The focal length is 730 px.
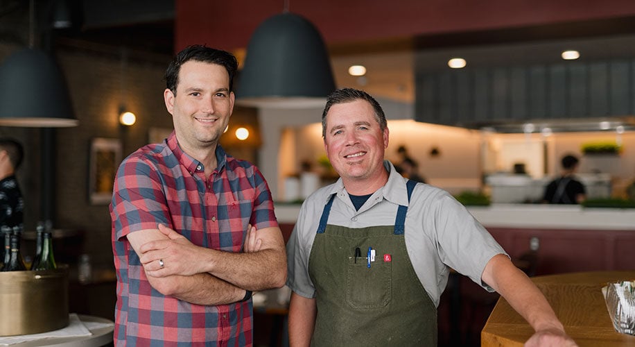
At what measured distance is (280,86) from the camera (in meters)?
3.25

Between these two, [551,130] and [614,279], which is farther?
[551,130]

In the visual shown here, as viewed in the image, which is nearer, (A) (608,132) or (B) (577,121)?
(B) (577,121)

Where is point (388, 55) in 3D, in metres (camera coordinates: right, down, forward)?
(0.76, -1.26, 7.85)

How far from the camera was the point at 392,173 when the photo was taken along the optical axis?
8.25ft

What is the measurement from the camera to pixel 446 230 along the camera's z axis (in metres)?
2.29

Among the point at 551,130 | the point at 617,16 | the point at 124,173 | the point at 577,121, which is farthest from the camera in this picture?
the point at 551,130

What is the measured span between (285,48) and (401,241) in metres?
1.28

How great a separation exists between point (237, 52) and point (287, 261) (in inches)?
192

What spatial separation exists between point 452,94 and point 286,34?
651 cm

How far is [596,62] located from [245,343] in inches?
294

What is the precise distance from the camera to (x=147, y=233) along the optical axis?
2.14 meters

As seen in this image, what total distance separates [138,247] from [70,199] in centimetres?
797

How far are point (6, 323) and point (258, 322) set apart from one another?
13.1ft

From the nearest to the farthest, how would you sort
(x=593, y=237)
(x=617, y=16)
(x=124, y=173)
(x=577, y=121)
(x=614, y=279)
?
(x=124, y=173)
(x=614, y=279)
(x=617, y=16)
(x=593, y=237)
(x=577, y=121)

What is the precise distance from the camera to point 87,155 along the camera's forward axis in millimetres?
9812

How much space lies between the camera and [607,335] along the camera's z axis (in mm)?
1998

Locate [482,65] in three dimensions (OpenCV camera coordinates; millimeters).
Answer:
(2036, -1333, 9023)

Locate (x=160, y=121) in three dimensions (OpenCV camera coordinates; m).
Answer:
(-2.36, -0.79, 10.96)

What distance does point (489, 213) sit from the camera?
24.2ft

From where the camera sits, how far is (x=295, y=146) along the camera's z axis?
45.3 ft

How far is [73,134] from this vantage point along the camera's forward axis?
960 cm

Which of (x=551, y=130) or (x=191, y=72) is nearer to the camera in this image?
(x=191, y=72)
